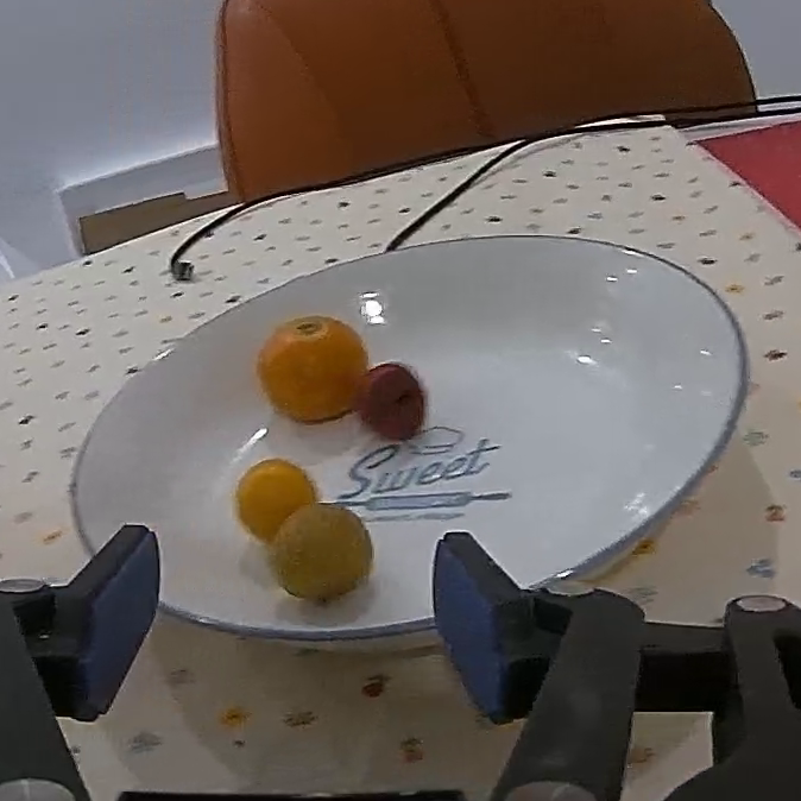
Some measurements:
foreground pick, the dark red fruit at (x=395, y=398) vs the yellow-green fruit at (x=323, y=553):
yellow-green fruit
width of the yellow-green fruit at (x=323, y=553) (mm):
28
the white plate at (x=624, y=336) depth value (mm):
285
the small yellow-orange fruit at (x=276, y=497) depth (from camera) (mm):
258
